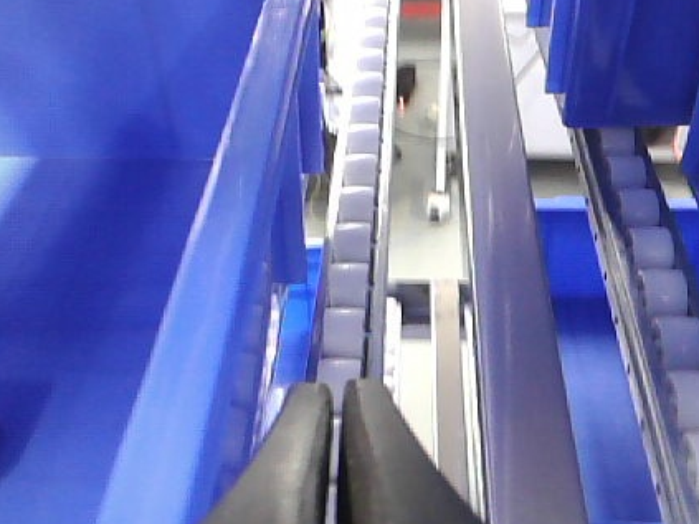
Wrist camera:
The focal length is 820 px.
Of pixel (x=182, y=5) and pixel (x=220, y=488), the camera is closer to pixel (x=220, y=488).
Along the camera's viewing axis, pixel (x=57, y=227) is 495 mm out.
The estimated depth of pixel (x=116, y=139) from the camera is 534 mm.
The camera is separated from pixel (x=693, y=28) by 480 mm.
